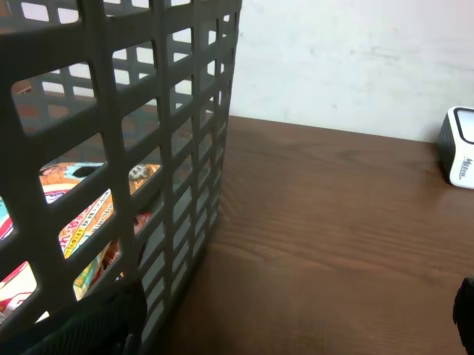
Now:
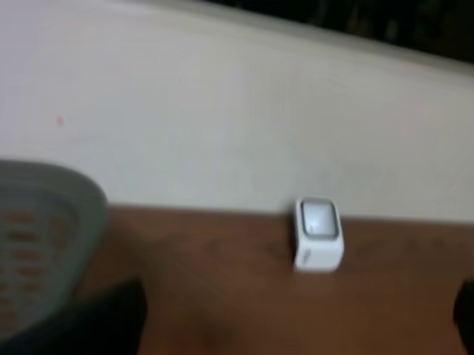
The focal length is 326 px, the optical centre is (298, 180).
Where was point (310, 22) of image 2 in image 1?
out of view
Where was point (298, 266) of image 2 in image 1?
[453, 179]
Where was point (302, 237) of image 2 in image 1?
[460, 143]
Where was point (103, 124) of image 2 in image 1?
[245, 21]
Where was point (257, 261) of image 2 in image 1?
[400, 173]
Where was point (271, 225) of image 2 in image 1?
[412, 146]
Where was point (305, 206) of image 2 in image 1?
[460, 113]
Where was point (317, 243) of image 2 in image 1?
out of view
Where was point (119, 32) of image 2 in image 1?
out of view
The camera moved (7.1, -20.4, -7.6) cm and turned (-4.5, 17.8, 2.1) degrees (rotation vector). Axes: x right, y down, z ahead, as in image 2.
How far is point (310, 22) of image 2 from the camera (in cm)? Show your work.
Same point in image 1: out of view, so can't triangulate
Depth by eye ≈ 58.3 cm
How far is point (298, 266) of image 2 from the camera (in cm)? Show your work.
Same point in image 1: (453, 179)
Lens distortion: small
Corrected for the turn = (453, 179) rotated by (4.5, -17.8, -2.1) degrees = (341, 151)
Disparity in y = 151 - 266 = -115 px
Pixels from centre = 151 - 180 = -29 px
Depth = (focal length × move down - pixels from centre × move ahead) / disparity = (326 × (-20.4) - (-29) × (-7.6)) / (-115) = (-6650.4 - 220.4) / (-115) = -6870.8 / (-115) = 59.7 cm
